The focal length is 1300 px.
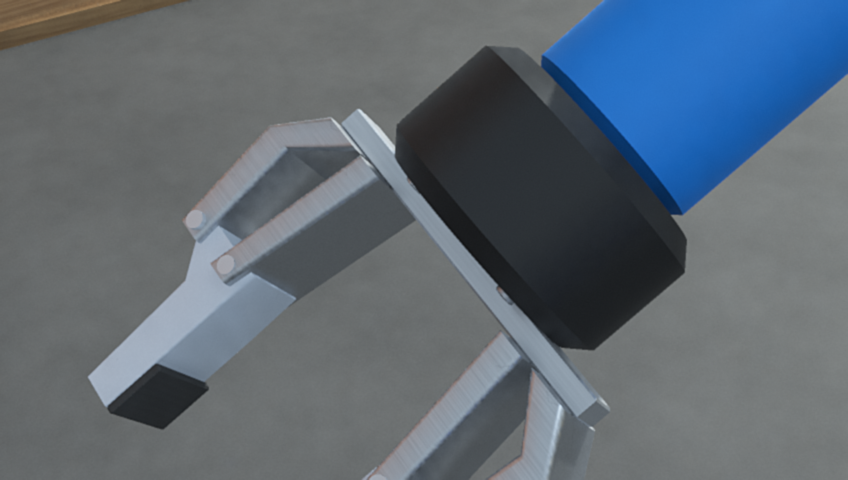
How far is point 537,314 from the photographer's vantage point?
26.3 cm

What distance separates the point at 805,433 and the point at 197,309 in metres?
0.233

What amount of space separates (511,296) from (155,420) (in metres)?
0.101

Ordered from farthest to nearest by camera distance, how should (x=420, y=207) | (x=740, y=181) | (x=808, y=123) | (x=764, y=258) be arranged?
1. (x=808, y=123)
2. (x=740, y=181)
3. (x=764, y=258)
4. (x=420, y=207)

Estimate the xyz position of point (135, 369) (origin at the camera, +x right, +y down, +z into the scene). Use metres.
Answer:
(-0.066, 0.030, 0.298)

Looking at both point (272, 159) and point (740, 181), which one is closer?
point (272, 159)

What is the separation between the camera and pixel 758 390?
0.455 meters

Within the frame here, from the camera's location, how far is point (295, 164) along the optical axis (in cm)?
30.5

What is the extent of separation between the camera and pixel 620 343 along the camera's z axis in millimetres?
479

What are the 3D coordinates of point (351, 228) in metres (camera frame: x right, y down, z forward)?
(-0.017, -0.003, 0.300)

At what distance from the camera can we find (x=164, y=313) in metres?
0.300

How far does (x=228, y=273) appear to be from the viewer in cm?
29.3

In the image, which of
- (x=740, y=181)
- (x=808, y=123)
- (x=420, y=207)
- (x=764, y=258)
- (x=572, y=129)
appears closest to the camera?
(x=572, y=129)

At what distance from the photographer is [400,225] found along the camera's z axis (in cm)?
30.9

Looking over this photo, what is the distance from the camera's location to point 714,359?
47.0 cm

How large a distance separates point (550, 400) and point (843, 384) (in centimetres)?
23.4

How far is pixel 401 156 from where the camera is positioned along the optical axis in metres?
0.274

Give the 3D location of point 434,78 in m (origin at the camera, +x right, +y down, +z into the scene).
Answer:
(0.005, -0.082, 0.658)

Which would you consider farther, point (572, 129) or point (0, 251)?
point (0, 251)

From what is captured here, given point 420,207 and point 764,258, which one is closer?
point 420,207

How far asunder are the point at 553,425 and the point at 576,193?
0.046m

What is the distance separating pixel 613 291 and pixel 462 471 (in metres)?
0.053

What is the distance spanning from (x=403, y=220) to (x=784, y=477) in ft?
0.604
